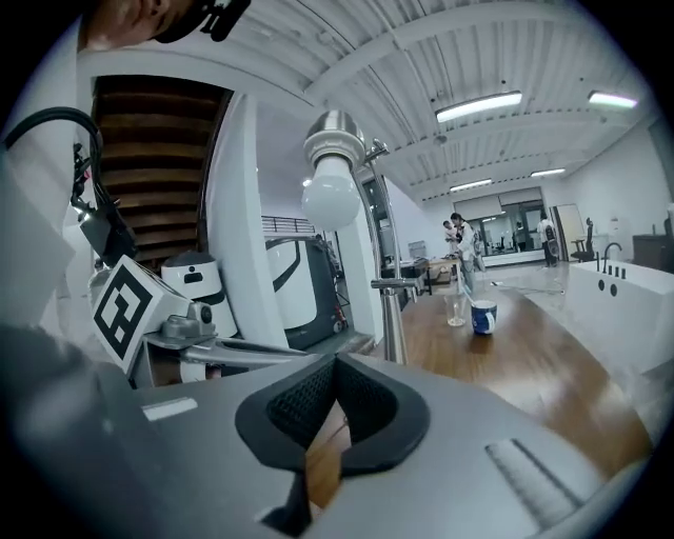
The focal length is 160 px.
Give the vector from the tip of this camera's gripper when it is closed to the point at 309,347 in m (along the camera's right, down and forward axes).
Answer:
(-0.265, 0.669, 1.286)

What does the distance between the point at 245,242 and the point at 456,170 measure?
4616 millimetres

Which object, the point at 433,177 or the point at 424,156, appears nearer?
the point at 424,156

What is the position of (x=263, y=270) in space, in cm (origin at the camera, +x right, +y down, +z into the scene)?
(-45.6, -0.6, 92.4)

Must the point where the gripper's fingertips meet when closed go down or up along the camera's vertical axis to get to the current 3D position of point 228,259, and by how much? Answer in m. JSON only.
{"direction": "up", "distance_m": 0.156}

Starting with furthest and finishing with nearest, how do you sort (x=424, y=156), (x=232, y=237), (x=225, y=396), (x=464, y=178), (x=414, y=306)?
(x=464, y=178), (x=424, y=156), (x=232, y=237), (x=414, y=306), (x=225, y=396)

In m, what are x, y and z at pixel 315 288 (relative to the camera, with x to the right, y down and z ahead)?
(-0.215, 0.171, 1.491)

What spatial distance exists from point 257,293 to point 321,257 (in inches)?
31.03

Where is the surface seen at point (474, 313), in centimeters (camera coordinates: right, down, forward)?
(39.7, 12.3, 37.2)

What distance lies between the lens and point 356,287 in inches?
57.89

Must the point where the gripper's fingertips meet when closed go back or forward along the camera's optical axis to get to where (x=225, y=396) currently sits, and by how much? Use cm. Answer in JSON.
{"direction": "back", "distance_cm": 5.8}

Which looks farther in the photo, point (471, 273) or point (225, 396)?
point (471, 273)

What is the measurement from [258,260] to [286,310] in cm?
57.1

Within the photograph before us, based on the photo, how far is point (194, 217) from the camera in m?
1.514

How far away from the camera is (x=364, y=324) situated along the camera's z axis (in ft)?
4.820

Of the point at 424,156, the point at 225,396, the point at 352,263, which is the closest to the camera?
the point at 225,396

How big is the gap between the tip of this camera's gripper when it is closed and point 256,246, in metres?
0.954

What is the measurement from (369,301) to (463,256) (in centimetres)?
213.5

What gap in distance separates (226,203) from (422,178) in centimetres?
423.3

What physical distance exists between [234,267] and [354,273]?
103.5 cm

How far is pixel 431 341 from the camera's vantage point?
42.0 centimetres

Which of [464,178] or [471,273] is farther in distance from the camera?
[464,178]

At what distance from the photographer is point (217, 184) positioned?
1.351 metres

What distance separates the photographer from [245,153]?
860mm

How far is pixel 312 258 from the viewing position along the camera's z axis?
149.8cm

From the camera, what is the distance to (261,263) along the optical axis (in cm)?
91.7

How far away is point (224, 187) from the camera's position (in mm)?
1157
